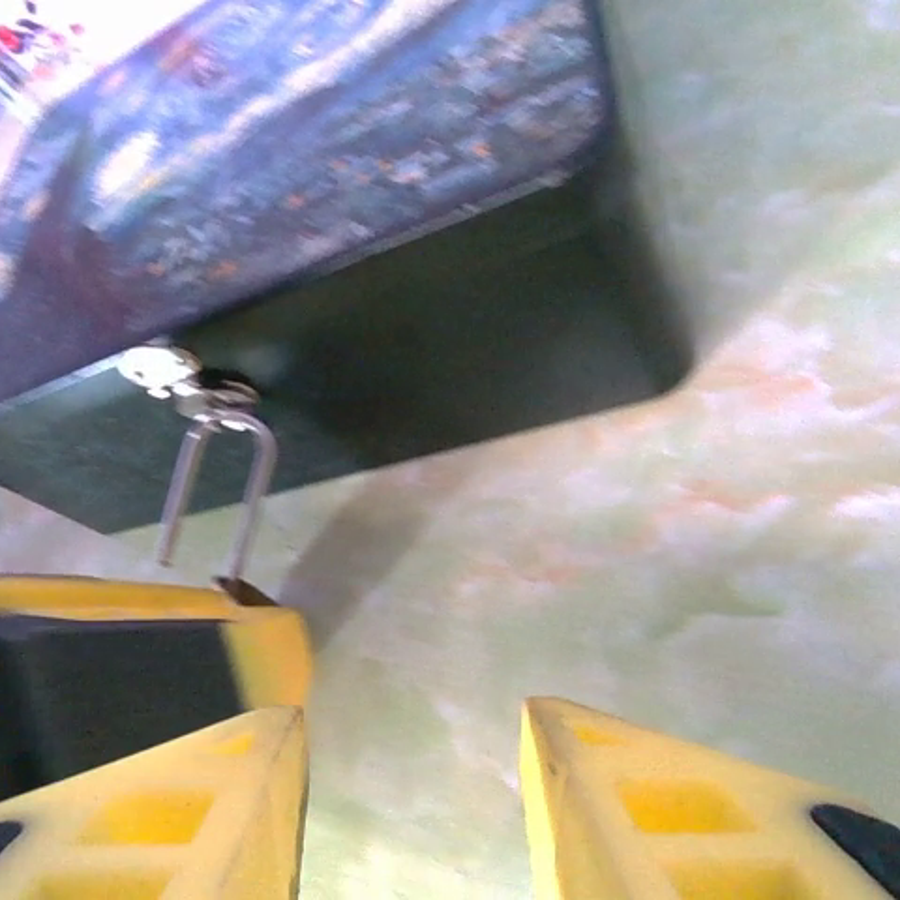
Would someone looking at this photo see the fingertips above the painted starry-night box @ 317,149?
No

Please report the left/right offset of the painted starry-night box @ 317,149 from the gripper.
Left 2.2 centimetres

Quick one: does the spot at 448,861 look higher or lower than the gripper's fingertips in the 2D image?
Lower

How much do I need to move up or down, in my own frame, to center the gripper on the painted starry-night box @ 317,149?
Up 6.4 centimetres

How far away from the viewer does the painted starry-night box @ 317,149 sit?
18.4 centimetres

